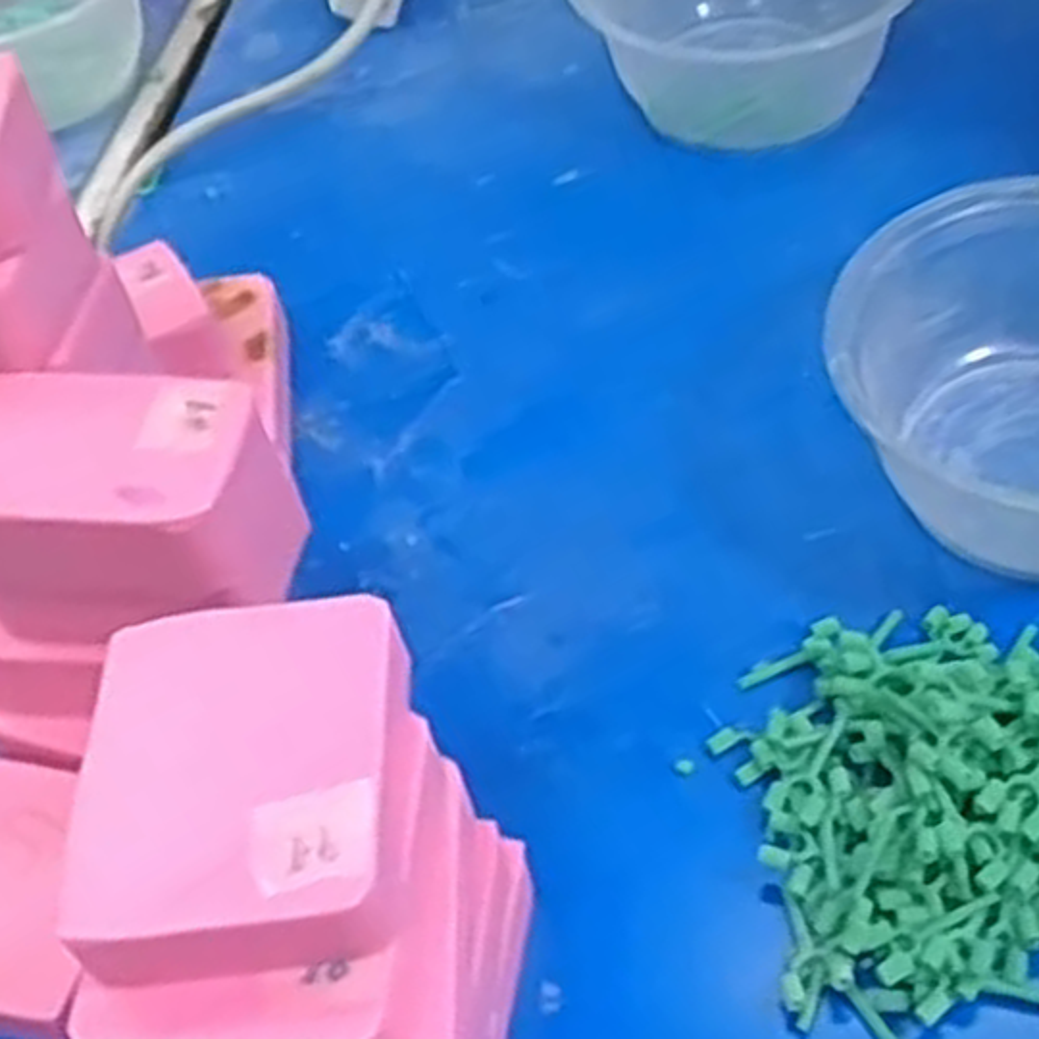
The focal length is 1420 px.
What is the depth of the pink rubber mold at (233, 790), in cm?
27.4
